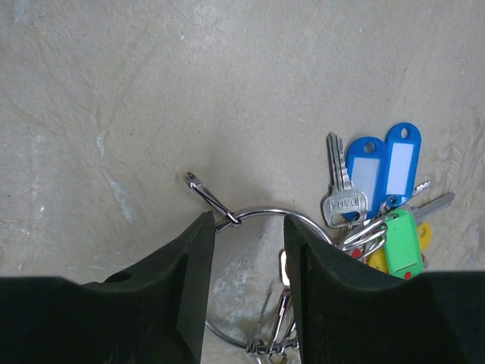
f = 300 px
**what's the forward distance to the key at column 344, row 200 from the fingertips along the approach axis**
approx. 0.7in

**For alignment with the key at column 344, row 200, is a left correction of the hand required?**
no

